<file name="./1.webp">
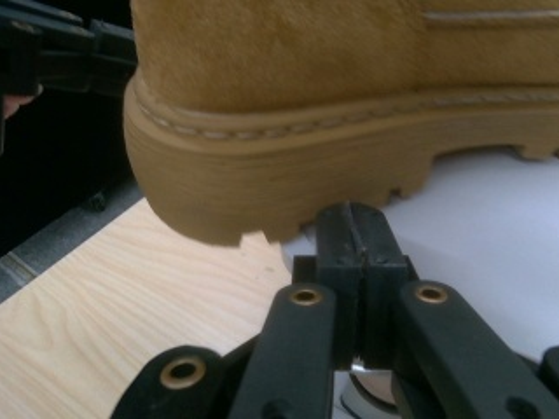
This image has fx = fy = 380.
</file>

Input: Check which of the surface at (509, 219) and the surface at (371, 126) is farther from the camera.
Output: The surface at (509, 219).
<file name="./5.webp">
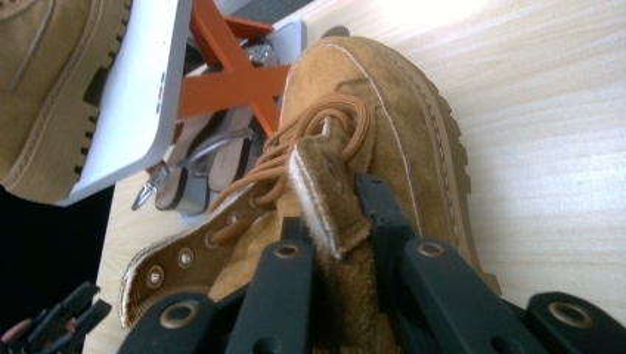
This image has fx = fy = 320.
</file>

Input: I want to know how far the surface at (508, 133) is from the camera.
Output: 0.246 metres.
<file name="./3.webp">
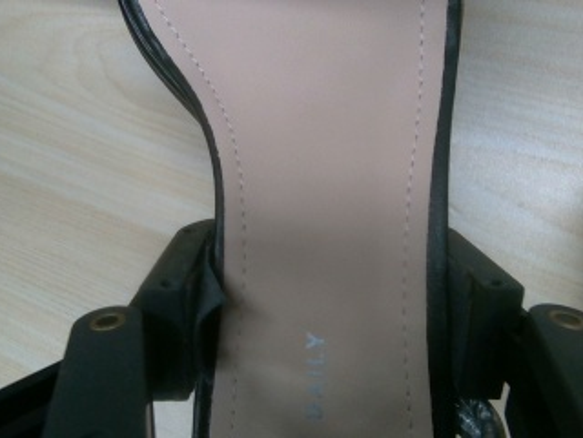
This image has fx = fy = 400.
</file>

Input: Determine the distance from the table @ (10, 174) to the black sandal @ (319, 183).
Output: 0.177 metres.
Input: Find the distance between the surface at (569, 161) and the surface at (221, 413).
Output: 0.134 metres.
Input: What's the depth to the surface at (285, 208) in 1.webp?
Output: 0.100 metres.
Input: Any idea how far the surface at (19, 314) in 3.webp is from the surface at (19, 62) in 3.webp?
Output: 0.120 metres.
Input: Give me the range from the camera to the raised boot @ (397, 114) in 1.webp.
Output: 0.092 metres.
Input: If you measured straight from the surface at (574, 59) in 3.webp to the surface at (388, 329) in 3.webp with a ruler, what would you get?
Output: 0.121 metres.
